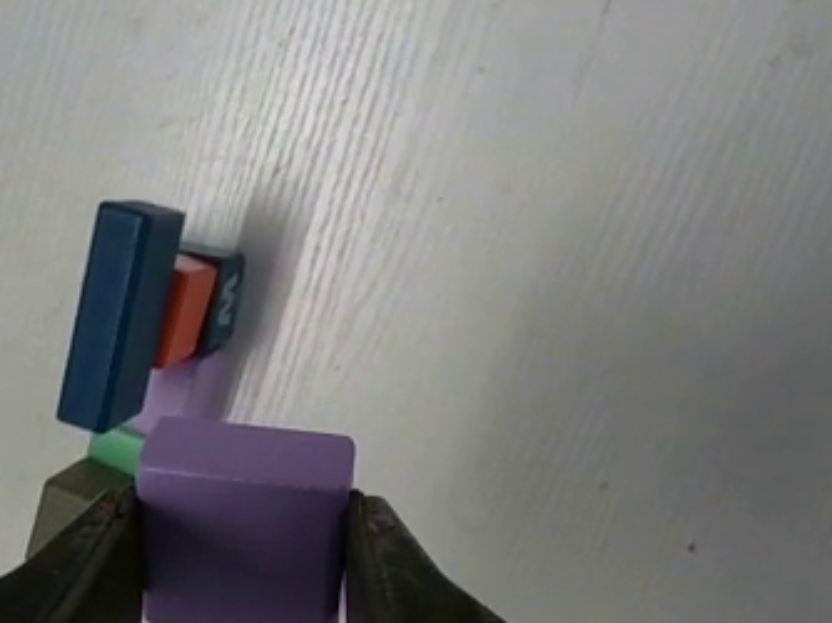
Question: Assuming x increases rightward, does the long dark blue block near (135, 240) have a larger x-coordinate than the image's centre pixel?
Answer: No

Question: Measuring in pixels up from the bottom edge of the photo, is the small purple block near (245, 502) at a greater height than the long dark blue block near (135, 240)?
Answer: No

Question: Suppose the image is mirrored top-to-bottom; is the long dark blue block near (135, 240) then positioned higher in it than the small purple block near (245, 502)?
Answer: No

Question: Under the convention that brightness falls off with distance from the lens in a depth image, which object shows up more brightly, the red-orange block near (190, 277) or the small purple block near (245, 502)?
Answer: The small purple block

